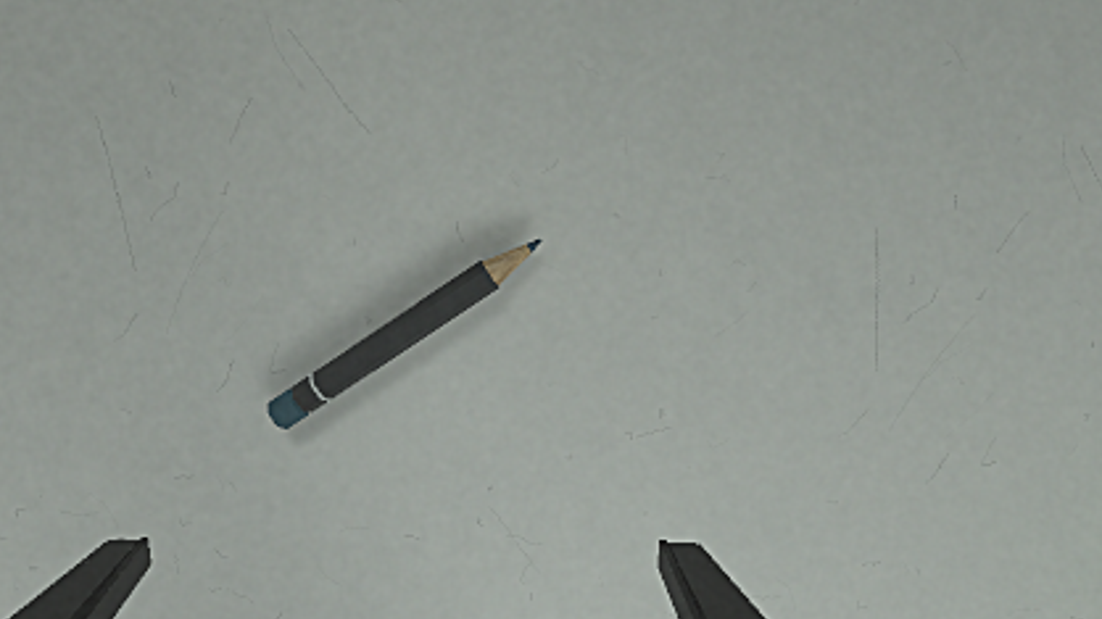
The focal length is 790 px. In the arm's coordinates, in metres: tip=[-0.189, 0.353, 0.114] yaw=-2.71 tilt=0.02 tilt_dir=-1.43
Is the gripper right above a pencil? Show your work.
Pencil: pixel (396, 335)
Where the gripper would land: (435, 342)
Error right in the image: about -0.011 m
Error up in the image: about 0.004 m
Image right, in the arm's axes = (cos(yaw), sin(yaw)) = (cos(-2.71), sin(-2.71)) = (-0.908, -0.418)
Image up, in the arm's axes = (-sin(yaw), cos(yaw)) = (0.418, -0.908)
Move = error right * image right + error up * image up = -0.011 * (-0.908, -0.418) + 0.004 * (0.418, -0.908) = (0.012, 0.001) m
New position = tip + move = (-0.189, 0.353) + (0.012, 0.001) = (-0.177, 0.354) m
Distance to move = sqrt(0.012^2 + 0.001^2) = 0.012 m
Lined up (within 0.02 m)? 0.012 < 0.02, so yes
